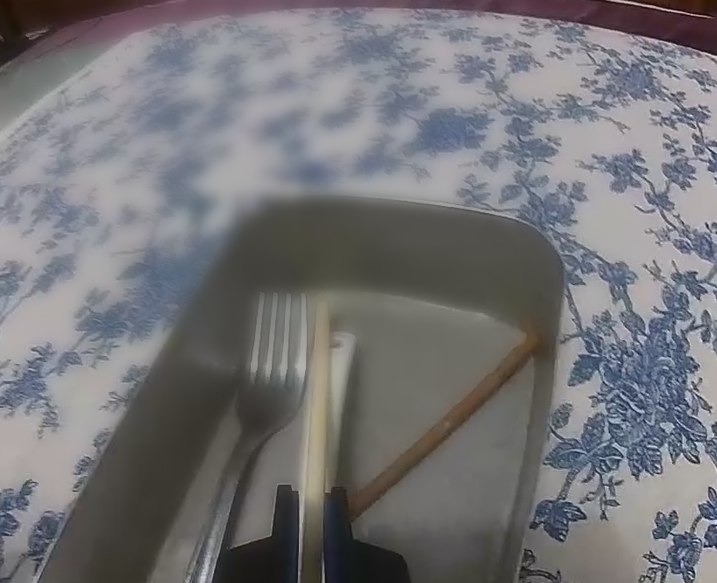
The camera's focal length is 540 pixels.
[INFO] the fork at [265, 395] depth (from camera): 21cm.
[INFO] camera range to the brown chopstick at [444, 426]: 19cm.
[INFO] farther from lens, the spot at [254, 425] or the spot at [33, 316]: The spot at [33, 316].
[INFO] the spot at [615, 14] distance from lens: 82cm.
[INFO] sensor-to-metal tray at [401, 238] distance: 22cm.
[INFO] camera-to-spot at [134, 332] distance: 25cm.
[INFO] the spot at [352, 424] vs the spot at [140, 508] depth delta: 4cm.
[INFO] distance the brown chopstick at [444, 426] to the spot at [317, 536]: 9cm.
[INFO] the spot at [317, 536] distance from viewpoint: 11cm.
